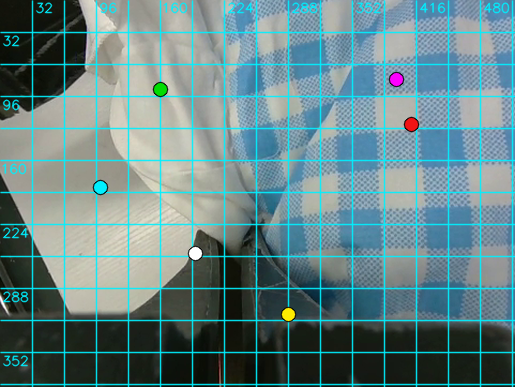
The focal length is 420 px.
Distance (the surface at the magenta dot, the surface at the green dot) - 68 millimeters
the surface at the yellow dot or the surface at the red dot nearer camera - the surface at the yellow dot
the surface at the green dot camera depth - 125 millimeters
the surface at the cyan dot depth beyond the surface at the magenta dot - 252 millimeters
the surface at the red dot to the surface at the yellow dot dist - 64 millimeters
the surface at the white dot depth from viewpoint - 112 millimeters
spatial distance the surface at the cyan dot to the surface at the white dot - 284 millimeters
